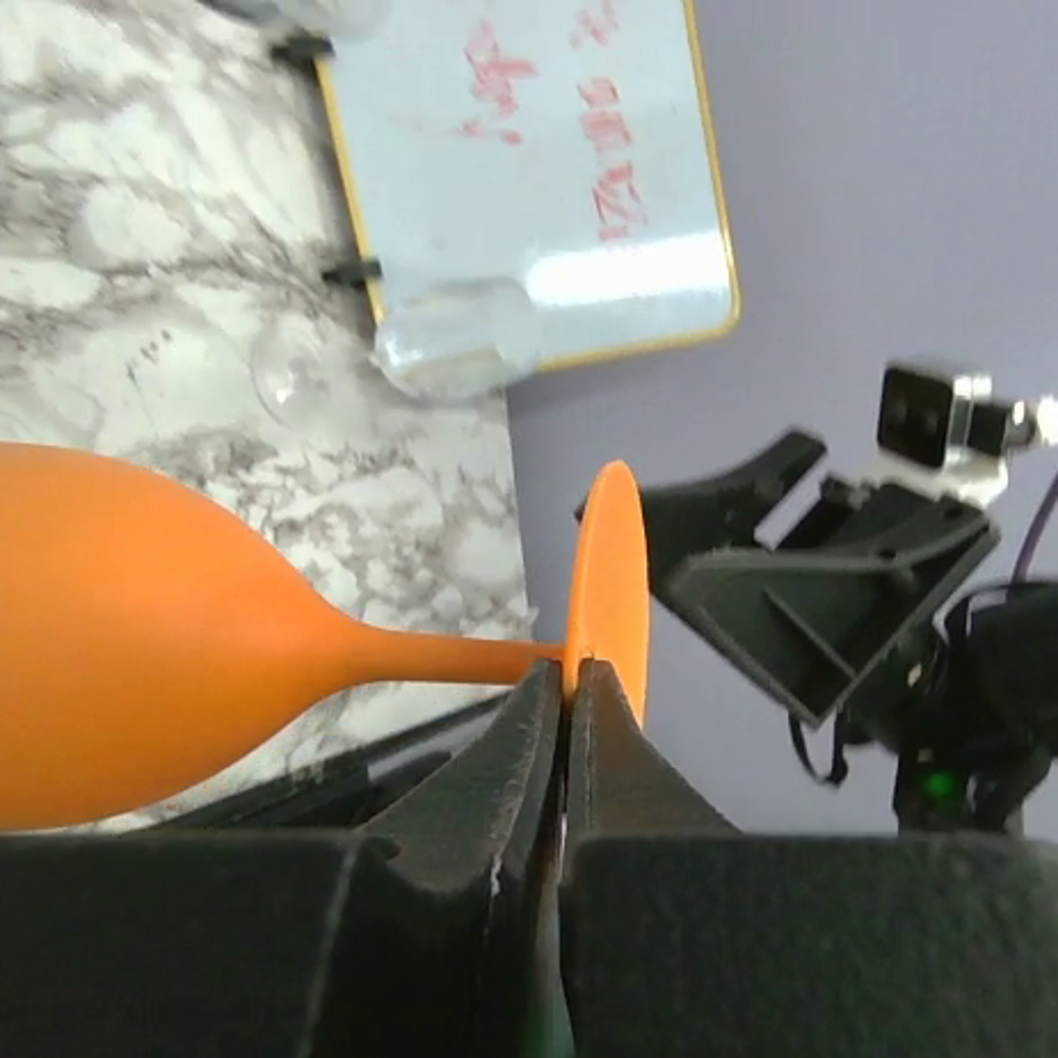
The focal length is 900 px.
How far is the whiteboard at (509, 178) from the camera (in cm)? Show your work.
Actual span: about 27.7 cm
Opposite edges: (351, 205), (714, 145)
Apparent span = sqrt((714 - 351)^2 + (205 - 145)^2) = 368 px
Distance = focal length * actual span / apparent span = 900 * 27.7 / 368 = 67.7 cm
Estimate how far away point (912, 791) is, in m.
0.427
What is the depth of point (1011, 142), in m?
0.684
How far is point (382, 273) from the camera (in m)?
0.646
